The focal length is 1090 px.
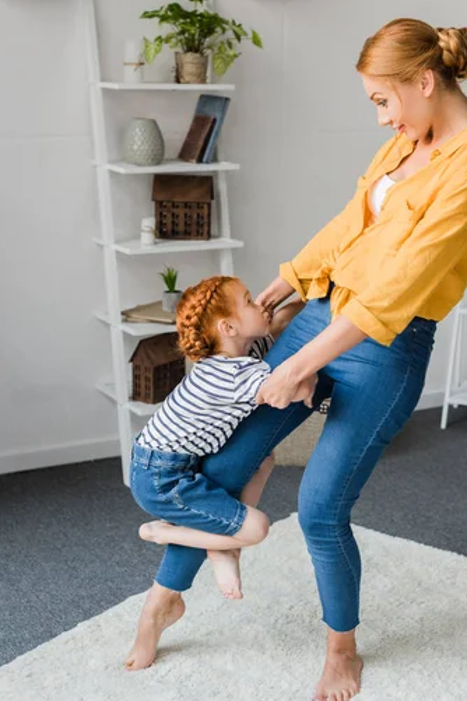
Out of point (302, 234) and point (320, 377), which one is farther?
point (302, 234)

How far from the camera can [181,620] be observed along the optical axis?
2.63 metres

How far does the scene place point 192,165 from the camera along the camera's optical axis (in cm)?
354

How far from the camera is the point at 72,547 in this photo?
307 cm

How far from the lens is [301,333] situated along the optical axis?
2279 mm

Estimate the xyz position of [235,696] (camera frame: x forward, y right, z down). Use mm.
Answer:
(2300, 5, 729)

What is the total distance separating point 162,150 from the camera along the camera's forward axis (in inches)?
139

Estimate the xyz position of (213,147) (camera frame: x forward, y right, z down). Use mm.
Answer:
(3600, -67, -672)

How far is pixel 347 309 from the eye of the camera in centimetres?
205

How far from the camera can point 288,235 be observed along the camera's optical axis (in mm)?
4049

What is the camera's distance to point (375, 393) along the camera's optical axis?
7.12 ft

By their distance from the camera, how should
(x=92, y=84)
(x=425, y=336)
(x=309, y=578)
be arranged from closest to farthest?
(x=425, y=336), (x=309, y=578), (x=92, y=84)

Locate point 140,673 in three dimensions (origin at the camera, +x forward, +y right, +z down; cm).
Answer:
(238, -20, 71)

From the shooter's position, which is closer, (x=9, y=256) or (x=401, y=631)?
(x=401, y=631)

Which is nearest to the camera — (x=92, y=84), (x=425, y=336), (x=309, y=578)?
(x=425, y=336)

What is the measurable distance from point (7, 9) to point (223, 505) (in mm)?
1900

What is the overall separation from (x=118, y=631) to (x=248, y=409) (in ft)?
2.30

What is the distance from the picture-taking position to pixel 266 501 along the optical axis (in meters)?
3.41

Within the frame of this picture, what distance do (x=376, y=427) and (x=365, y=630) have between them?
65cm

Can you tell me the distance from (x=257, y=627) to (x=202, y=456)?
0.53 m

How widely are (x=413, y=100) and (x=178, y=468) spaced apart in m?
0.88

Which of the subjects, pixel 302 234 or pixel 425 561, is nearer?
pixel 425 561

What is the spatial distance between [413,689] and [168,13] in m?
2.20
